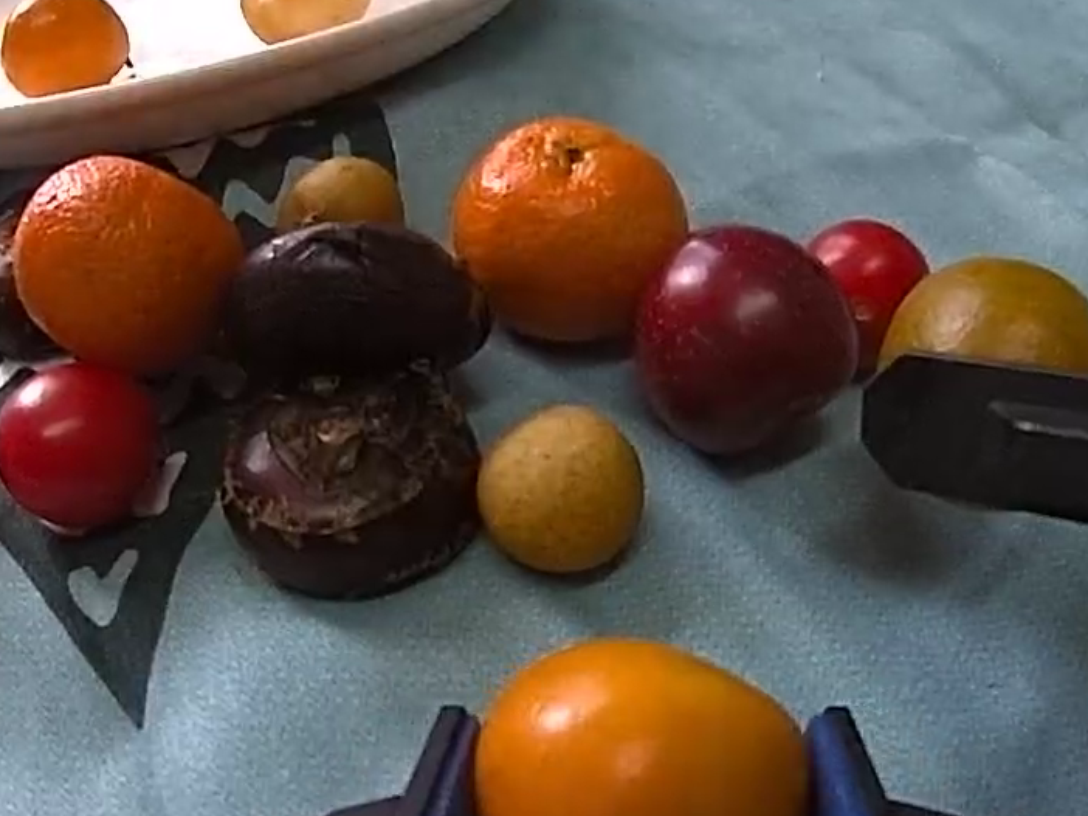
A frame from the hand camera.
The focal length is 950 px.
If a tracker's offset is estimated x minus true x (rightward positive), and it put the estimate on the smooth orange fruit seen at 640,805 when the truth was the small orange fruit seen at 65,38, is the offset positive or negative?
positive
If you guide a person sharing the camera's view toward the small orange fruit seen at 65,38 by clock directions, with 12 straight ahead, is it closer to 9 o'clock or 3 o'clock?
9 o'clock
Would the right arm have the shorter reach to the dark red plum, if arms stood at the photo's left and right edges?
yes
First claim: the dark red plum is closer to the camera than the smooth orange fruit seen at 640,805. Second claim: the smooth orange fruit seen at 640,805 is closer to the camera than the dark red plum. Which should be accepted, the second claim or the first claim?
the second claim
